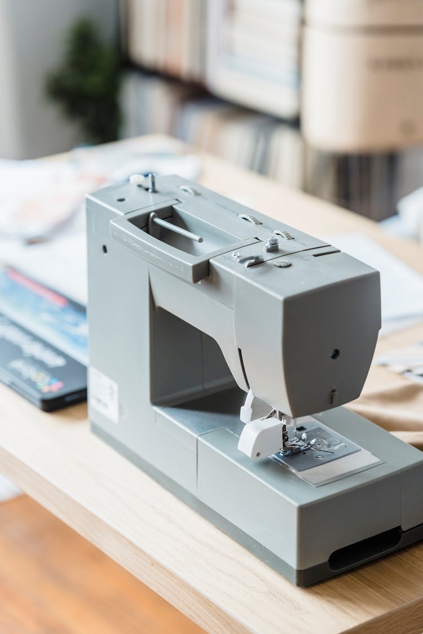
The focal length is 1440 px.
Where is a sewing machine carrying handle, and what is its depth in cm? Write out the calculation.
Location: (167, 252)
Edge pixels: (110, 227), (256, 242)
Span in pixels = √((256 - 110)² + (242 - 227)²) = 147 px
Physical span ≈ 13.0 cm
Distance = focal length × physical span / span in pixels = 1440 × 13.0 / 147 = 127.3 cm
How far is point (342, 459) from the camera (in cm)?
124.2
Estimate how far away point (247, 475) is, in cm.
122.6
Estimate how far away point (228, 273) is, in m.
1.203
